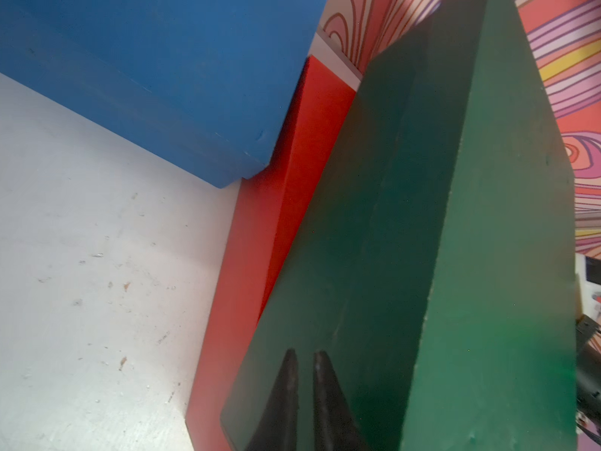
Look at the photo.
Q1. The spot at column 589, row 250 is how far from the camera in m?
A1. Roughly 0.607 m.

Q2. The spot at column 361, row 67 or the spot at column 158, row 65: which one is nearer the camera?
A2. The spot at column 158, row 65.

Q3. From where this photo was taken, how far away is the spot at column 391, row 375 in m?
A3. Roughly 0.088 m.

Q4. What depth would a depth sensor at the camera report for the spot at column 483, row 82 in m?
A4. Roughly 0.132 m.

